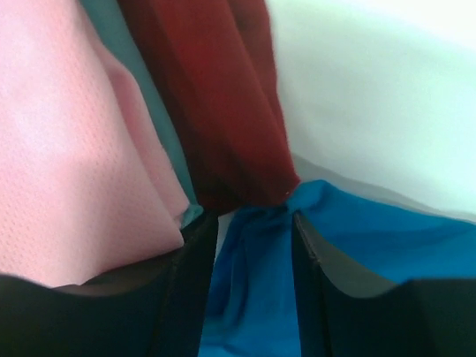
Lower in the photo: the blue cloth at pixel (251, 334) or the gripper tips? the blue cloth at pixel (251, 334)
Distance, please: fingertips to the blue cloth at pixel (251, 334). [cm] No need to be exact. 6
